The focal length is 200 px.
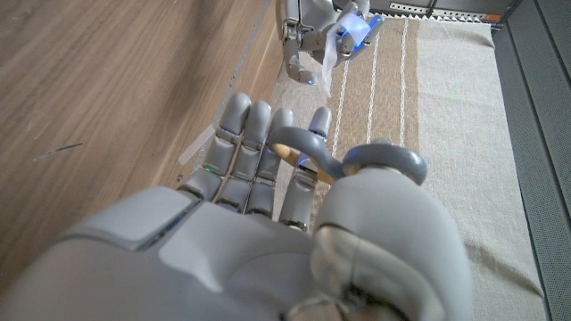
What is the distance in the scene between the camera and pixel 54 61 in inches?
6.77

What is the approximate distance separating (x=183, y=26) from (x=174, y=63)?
56 mm

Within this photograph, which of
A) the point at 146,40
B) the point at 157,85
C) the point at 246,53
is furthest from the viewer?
the point at 246,53

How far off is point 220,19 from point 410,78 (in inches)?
27.58

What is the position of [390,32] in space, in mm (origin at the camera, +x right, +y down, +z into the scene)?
(433, -532, 844)

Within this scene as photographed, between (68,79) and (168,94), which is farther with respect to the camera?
(168,94)

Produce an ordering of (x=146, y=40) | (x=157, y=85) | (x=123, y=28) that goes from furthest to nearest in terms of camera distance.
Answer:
(x=157, y=85) > (x=146, y=40) > (x=123, y=28)

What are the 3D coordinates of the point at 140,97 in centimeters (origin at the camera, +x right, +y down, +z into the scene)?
(-19.2, -8.3, 25.6)

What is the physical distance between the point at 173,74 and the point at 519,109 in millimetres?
2040

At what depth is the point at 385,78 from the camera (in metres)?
0.761

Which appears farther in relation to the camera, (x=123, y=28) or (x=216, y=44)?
(x=216, y=44)

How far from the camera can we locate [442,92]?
2.371ft

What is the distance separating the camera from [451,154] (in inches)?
24.99

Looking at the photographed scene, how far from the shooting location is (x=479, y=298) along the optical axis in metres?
0.496

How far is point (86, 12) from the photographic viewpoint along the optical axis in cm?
18.7

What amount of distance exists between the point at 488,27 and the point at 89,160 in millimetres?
1325

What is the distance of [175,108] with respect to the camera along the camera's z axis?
31.7 centimetres

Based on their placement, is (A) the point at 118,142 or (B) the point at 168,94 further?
(B) the point at 168,94

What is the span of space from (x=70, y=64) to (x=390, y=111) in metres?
0.778

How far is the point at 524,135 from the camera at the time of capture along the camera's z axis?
1.284 metres

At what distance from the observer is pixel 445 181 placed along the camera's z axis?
606 mm

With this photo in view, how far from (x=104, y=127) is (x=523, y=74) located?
7.486ft

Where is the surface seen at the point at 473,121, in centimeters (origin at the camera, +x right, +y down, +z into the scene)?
(62.7, -14.4, 67.2)
